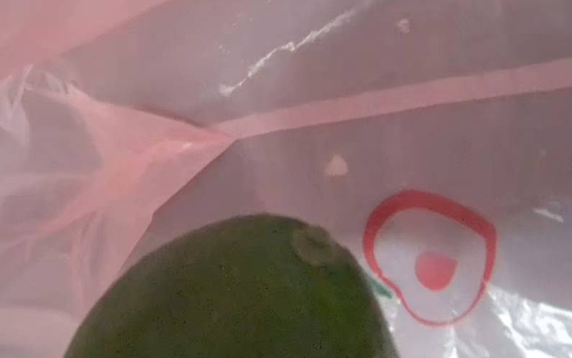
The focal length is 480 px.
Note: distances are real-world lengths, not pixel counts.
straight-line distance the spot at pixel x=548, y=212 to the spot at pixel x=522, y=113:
3 centimetres.
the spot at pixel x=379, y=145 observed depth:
20 centimetres.
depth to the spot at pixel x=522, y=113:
18 centimetres.
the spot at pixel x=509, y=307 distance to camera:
18 centimetres.
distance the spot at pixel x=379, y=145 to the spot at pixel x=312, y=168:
3 centimetres.
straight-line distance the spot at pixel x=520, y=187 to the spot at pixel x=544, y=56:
4 centimetres.
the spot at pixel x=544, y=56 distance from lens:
18 centimetres.
